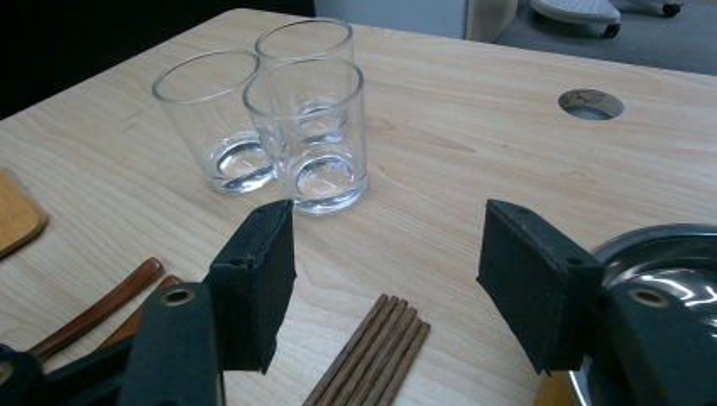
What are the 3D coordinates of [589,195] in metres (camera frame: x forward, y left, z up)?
(0.244, -0.155, 0.005)

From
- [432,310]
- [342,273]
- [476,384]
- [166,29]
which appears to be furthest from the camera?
[166,29]

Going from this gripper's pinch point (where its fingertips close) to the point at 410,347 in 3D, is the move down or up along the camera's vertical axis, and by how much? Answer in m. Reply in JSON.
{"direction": "down", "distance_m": 0.067}

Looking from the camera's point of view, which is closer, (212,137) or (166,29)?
(212,137)

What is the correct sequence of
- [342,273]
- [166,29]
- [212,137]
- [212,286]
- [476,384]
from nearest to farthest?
[212,286] < [476,384] < [342,273] < [212,137] < [166,29]

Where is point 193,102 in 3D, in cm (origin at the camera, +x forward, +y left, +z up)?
(22.7, 10.1, 6.2)

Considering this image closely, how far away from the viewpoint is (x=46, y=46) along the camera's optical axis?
1056mm

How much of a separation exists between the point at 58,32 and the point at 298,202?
1.27m

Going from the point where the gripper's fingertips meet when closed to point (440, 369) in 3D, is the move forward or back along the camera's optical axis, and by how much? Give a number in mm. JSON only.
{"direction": "forward", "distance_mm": 67}

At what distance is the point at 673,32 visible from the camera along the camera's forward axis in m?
1.52

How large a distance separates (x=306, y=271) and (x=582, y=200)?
186 millimetres

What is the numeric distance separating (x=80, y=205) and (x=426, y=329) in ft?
0.95

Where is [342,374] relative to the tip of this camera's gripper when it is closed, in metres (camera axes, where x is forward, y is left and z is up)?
(0.067, 0.016, -0.077)

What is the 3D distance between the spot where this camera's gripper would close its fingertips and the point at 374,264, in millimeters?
118

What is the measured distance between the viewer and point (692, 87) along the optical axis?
1.029ft

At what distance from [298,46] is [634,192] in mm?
268

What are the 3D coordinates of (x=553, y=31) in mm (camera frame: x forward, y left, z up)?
(1664, -897, 784)

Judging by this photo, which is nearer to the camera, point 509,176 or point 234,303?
point 234,303

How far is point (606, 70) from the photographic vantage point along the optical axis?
1.144ft

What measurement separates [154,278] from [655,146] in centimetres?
36.4

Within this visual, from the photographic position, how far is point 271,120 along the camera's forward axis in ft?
0.67

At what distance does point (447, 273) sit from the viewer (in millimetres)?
216

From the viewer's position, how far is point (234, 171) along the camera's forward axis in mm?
276

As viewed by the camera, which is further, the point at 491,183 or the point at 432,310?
the point at 491,183

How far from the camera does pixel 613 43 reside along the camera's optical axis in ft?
5.00

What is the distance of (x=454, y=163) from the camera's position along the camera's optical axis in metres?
0.28

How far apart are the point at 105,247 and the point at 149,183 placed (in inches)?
2.65
